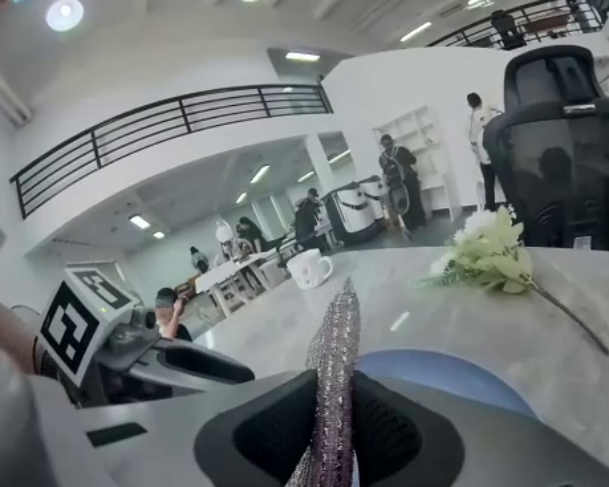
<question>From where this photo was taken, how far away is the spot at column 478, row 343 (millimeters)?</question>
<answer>165mm</answer>
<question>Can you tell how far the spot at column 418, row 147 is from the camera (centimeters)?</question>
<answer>311.7cm</answer>
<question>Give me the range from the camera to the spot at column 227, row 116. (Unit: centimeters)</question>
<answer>339.3cm</answer>
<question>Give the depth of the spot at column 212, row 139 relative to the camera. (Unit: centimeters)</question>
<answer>319.3cm</answer>
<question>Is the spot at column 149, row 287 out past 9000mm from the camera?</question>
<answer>no</answer>
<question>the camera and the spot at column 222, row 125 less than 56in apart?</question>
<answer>no</answer>
